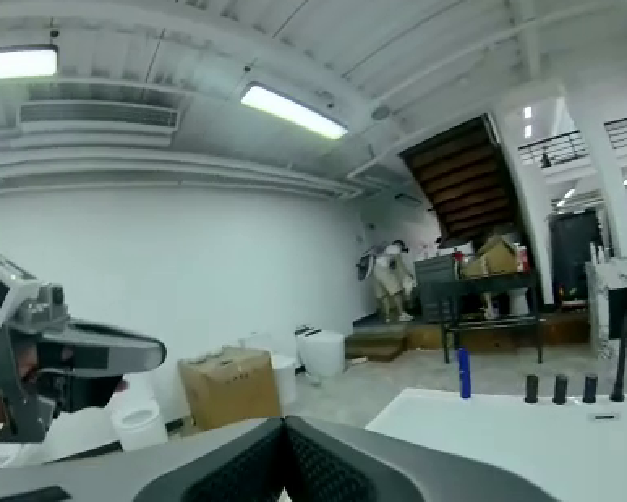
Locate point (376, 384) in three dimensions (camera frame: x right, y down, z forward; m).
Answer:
(0.687, 1.354, 2.287)

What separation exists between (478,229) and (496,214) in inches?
16.55

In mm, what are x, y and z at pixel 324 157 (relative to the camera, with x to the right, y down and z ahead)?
(185, -1414, 3725)

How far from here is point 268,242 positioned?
326.3 cm

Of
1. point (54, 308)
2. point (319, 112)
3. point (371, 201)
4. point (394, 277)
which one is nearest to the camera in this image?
point (54, 308)

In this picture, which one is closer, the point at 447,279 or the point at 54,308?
the point at 54,308

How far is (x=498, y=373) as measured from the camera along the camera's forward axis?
1.870 m

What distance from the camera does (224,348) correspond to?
2.259 metres

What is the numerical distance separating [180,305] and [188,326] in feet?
0.769

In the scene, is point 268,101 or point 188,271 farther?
point 188,271

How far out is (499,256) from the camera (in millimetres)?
2443

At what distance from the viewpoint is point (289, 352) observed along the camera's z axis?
3.023m

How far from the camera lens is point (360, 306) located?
441.1 centimetres

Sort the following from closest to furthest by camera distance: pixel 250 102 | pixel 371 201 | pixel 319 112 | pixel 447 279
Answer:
pixel 250 102 → pixel 319 112 → pixel 447 279 → pixel 371 201

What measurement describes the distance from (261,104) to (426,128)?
7.490ft

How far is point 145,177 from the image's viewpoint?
7.344 ft

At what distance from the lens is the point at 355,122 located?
2990mm

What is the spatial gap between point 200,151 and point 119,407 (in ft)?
9.149

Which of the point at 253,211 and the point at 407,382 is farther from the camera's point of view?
the point at 253,211

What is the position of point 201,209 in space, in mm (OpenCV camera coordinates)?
(-1277, -510, 2692)

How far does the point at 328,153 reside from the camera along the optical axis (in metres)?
3.612

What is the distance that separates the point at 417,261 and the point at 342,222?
1.731 meters

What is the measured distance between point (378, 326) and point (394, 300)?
51.4 cm
